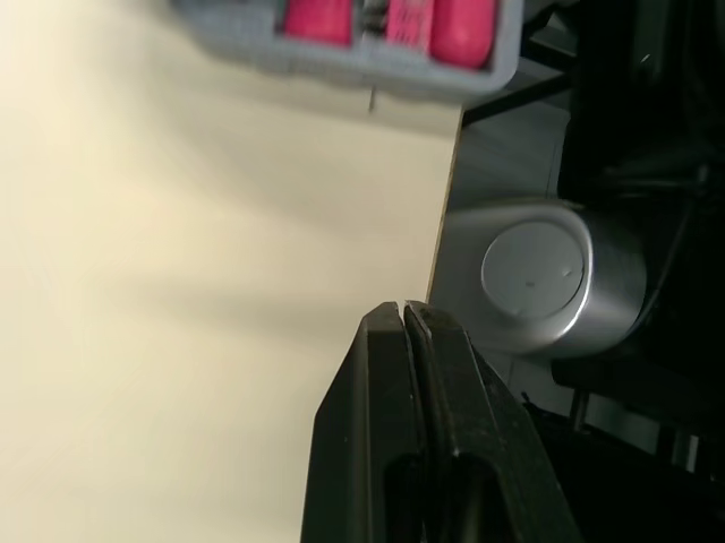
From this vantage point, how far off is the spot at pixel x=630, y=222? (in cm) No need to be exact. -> 25 cm
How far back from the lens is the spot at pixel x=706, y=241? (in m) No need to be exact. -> 0.22 m
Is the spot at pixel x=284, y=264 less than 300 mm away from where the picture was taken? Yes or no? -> yes
